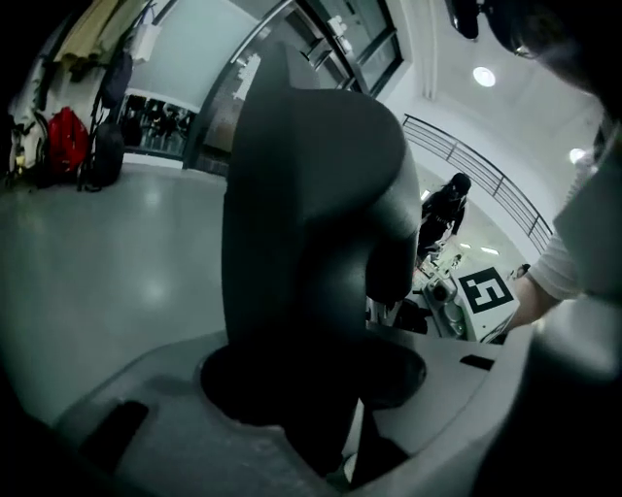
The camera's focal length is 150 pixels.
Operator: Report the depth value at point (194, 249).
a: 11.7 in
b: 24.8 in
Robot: b
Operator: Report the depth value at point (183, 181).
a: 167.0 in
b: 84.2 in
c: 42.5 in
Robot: c
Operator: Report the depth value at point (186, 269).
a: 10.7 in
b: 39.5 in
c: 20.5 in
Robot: c
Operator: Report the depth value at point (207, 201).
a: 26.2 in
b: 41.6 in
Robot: b
